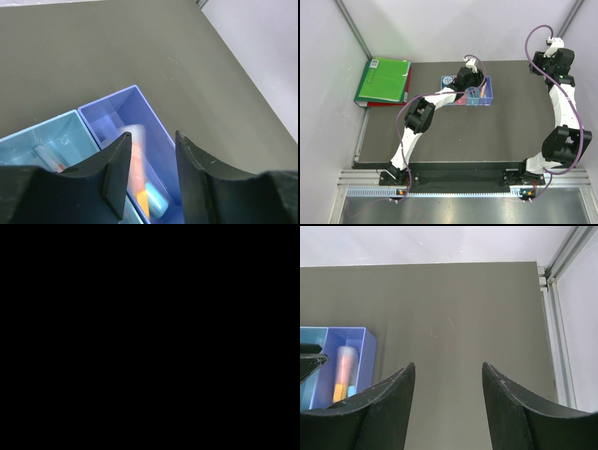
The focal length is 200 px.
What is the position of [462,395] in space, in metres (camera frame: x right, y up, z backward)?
(0.028, -0.116, -0.406)

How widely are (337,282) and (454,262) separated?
11.81 inches

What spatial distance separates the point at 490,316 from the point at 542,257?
19.8 centimetres

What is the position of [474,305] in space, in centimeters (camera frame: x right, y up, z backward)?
(6.0, 7.4, -46.7)

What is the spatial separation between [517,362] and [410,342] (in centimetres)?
23.5

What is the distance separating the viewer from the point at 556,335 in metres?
0.455

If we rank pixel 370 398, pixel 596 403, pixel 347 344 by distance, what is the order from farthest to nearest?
pixel 347 344
pixel 596 403
pixel 370 398

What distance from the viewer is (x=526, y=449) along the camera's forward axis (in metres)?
0.063

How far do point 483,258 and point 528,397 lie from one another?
468 millimetres

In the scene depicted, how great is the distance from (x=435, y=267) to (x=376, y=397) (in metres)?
0.468

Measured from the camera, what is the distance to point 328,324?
0.479m

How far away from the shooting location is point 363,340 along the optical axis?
0.386 m

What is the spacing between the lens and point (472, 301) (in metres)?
0.471

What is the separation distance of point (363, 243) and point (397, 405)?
1.520 feet

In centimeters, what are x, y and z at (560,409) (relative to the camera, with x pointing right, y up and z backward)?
(3.7, -2.3, -6.5)

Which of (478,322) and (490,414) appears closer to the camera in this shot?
(490,414)

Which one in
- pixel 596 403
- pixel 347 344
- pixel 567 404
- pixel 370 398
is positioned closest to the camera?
pixel 370 398

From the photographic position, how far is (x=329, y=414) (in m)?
0.054

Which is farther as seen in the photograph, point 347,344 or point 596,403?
point 347,344

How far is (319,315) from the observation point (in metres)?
0.488

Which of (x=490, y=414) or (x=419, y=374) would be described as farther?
(x=419, y=374)

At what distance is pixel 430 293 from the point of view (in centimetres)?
48.5

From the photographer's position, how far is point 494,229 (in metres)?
0.410
